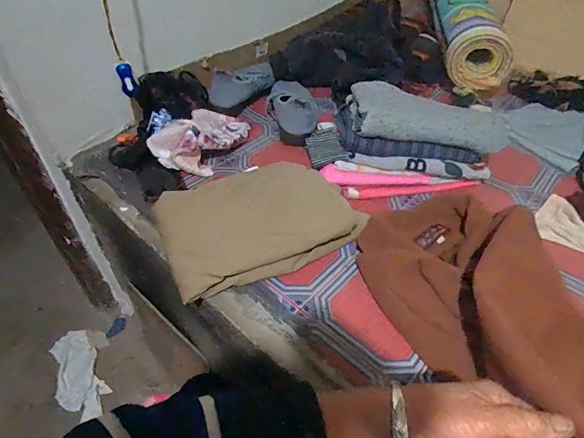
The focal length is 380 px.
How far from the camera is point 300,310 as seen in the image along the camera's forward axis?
0.54 metres

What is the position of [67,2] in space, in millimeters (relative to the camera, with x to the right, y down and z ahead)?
(-363, -349, 592)

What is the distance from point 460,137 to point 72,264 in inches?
39.27

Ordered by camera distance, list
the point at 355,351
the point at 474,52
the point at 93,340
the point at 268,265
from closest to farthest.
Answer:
the point at 355,351, the point at 268,265, the point at 474,52, the point at 93,340

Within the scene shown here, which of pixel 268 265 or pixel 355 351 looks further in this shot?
pixel 268 265

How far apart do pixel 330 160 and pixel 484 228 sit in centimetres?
28.4

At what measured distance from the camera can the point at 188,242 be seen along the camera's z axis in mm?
584

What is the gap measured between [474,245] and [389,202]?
18.0 cm

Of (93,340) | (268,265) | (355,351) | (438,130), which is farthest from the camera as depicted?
(93,340)

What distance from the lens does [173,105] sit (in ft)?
2.68

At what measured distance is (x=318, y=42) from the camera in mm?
1009

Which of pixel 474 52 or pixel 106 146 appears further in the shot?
pixel 474 52

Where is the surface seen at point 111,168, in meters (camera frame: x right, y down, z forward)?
(-0.361, -0.100, 0.736)

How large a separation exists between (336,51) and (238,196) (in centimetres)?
56.9

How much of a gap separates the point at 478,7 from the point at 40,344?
1.54 m

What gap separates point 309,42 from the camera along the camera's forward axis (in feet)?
3.30

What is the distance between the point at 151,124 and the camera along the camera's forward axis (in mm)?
760

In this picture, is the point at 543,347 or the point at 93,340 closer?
the point at 543,347

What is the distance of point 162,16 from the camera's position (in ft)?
2.91

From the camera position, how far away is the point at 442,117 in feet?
2.35

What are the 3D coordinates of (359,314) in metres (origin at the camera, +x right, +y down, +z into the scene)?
(0.095, 0.135, 0.549)

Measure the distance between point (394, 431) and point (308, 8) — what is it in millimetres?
1586

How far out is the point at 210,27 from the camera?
1073 millimetres
